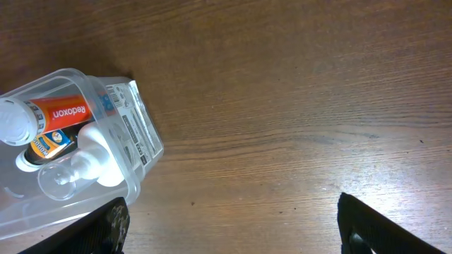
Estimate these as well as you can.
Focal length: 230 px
<question>distance left right from fingers to the container at (32, 211)?</question>
<answer>left by 31.3 centimeters</answer>
<question>Which side would I find the bottle at (54, 144) on relative to my fingers, left or right?</question>
<answer>left</answer>
<question>Give me the depth of the container at (32, 211).</question>
<answer>around 36.9 centimeters</answer>
<question>As the gripper's camera sees it, which way, up or down, to aim at the container at (32, 211)?</question>
<answer>down</answer>
